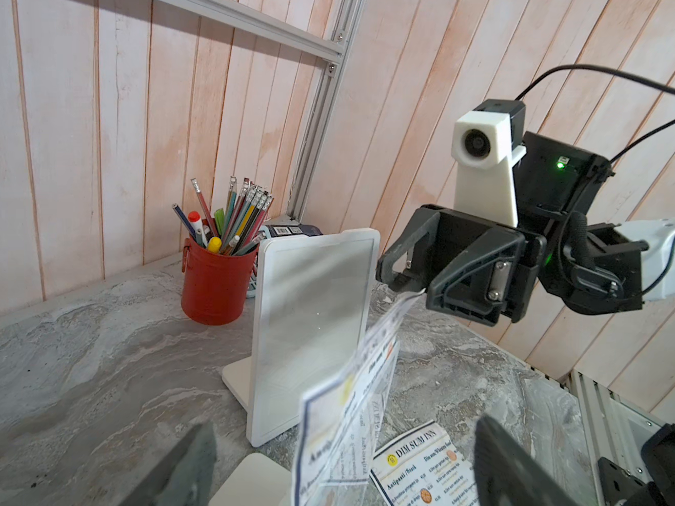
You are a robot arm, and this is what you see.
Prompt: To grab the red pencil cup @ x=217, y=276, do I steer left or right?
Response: left

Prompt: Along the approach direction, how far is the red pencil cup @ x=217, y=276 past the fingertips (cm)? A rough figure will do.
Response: 33

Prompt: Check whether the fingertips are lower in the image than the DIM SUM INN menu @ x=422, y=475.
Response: no

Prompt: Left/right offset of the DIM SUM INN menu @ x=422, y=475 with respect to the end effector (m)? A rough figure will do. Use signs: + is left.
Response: -0.09

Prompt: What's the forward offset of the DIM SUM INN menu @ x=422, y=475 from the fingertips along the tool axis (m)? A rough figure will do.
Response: 0.18

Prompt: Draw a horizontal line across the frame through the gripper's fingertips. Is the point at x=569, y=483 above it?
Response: no

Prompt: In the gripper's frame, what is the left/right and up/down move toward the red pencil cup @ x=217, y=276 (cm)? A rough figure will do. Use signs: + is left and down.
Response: (17, 16)

